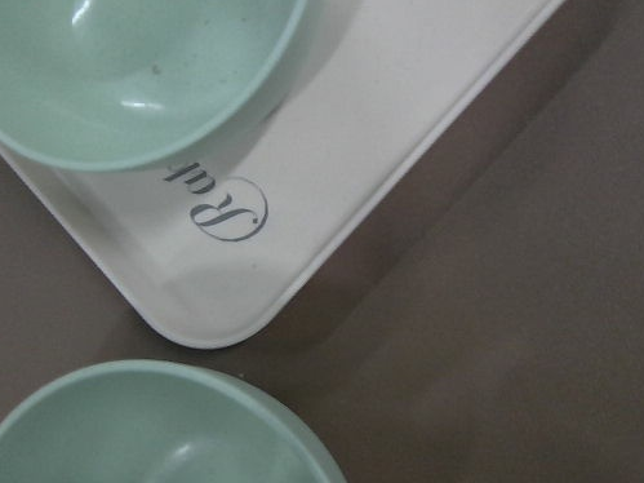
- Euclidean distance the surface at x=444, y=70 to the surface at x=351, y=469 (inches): 5.7
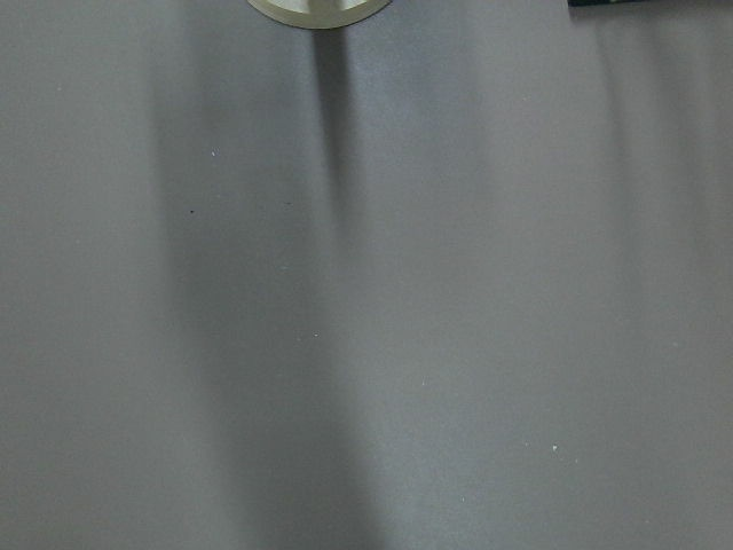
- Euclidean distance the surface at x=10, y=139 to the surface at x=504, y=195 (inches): 14.2
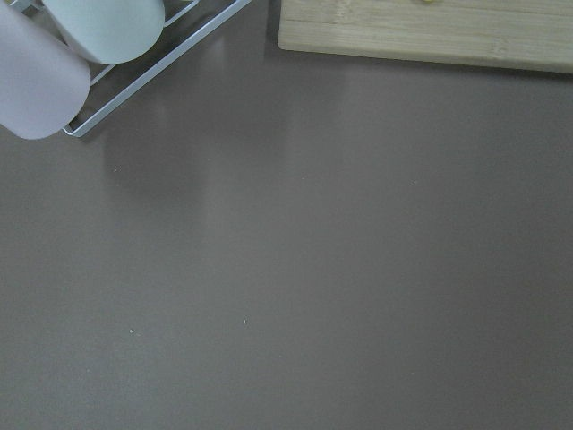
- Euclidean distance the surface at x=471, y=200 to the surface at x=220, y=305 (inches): 9.7
